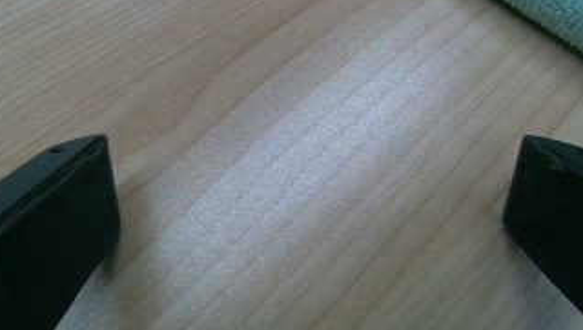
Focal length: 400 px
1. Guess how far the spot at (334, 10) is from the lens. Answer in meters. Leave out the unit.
0.122
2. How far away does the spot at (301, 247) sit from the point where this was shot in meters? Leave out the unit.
0.095
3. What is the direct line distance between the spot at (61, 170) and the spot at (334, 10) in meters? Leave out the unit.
0.090
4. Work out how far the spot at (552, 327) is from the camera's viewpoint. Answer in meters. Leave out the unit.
0.090
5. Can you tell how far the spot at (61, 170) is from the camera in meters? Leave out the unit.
0.068
